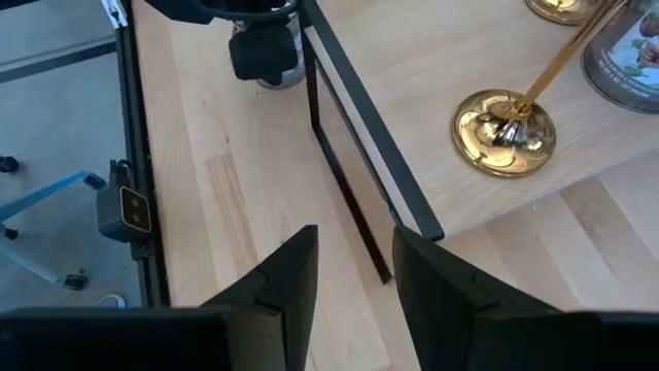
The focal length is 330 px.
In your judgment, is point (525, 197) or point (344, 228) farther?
point (344, 228)

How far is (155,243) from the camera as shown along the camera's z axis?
0.350 meters

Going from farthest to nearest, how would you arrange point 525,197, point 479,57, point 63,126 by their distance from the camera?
point 63,126
point 479,57
point 525,197

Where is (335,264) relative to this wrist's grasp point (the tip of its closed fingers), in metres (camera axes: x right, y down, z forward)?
(-0.004, 0.061, 0.225)

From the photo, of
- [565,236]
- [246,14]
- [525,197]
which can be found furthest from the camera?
[565,236]

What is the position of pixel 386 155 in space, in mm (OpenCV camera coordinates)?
(31, -16, 182)

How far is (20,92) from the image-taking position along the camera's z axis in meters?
1.489

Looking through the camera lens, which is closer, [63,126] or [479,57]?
[479,57]

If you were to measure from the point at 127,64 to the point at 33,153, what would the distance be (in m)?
1.295

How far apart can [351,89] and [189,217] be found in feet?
0.812

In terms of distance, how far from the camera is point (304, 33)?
0.239 metres

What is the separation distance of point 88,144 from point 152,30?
1.144m

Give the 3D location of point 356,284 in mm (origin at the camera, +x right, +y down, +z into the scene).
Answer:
(27, 97, 325)

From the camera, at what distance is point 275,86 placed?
427mm

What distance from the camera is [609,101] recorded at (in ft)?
0.689

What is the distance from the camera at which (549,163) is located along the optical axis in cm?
20.7

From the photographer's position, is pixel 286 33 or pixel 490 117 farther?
pixel 286 33

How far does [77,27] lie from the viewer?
5.353ft

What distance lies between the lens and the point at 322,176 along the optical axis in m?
0.373

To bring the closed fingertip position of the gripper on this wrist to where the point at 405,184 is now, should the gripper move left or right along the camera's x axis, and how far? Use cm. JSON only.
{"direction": "right", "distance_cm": 2.9}

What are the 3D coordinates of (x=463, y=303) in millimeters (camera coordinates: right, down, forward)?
(26, 23, 63)

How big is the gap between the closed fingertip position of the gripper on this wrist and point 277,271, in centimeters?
4.3

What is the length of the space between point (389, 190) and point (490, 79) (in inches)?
5.07

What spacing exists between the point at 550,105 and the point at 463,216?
0.105m

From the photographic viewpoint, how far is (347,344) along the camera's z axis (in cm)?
30.5

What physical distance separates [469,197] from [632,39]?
0.390ft

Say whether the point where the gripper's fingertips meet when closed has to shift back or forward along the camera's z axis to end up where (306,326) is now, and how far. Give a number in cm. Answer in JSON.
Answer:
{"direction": "back", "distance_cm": 2.7}
